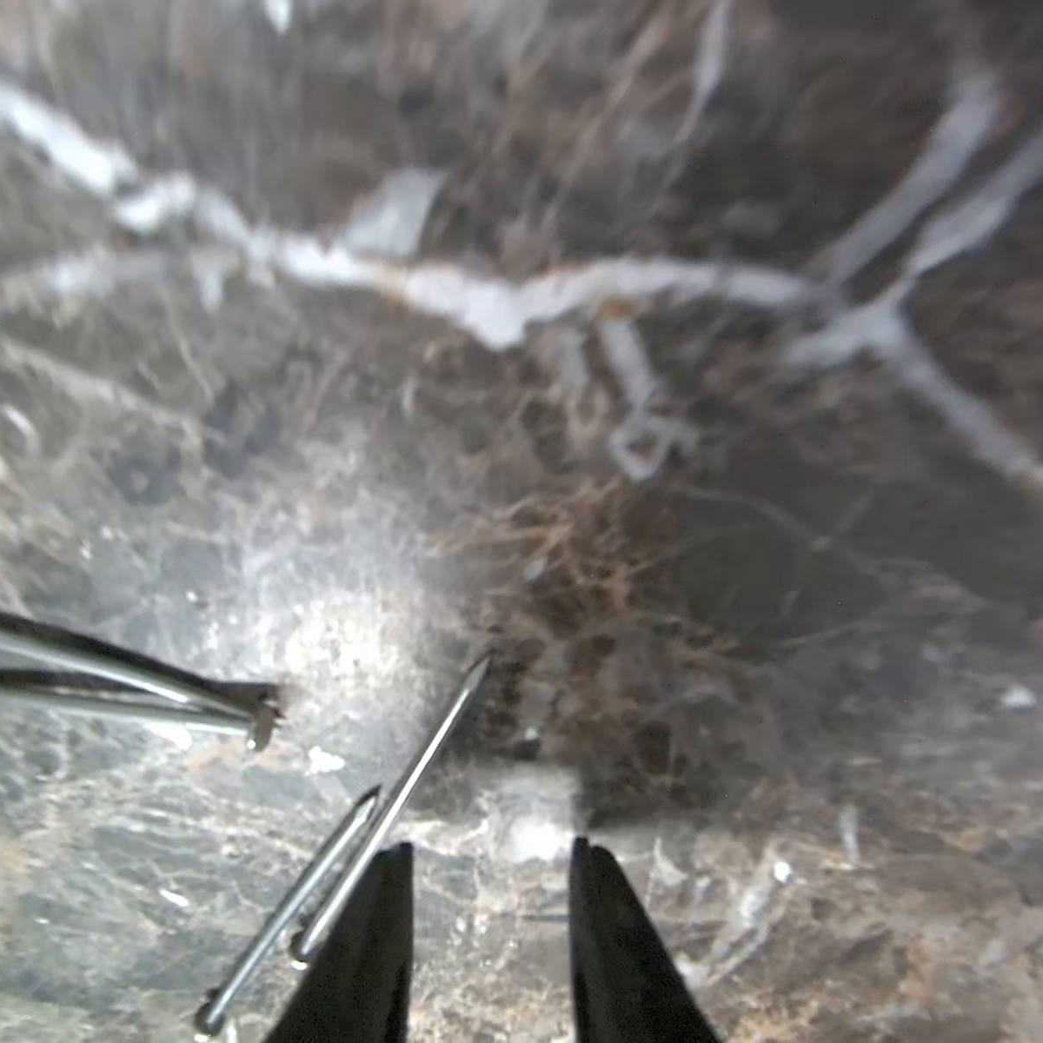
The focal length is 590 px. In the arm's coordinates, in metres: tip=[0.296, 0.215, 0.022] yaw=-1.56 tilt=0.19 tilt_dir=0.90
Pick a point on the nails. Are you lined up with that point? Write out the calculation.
Nails: at (435, 731)
Where the gripper would land: (496, 817)
Error right in the image ≈ -0.011 m
Error up in the image ≈ 0.016 m
Image right, in the arm's axes = (cos(yaw), sin(yaw)) = (cos(-1.56), sin(-1.56)) = (0.011, -1.000)
Image up, in the arm's axes = (-sin(yaw), cos(yaw)) = (1.000, 0.011)
Move = error right × image right + error up × image up = -0.011 × (0.011, -1.000) + 0.016 × (1.000, 0.011) = (0.016, 0.011) m
Target = tip + move = (0.296, 0.215) + (0.016, 0.011) = (0.312, 0.226) m
Length of the move = √(0.016² + 0.011²) = 0.019 m
Lined up (within 0.02 m)? 0.019 < 0.02, so yes
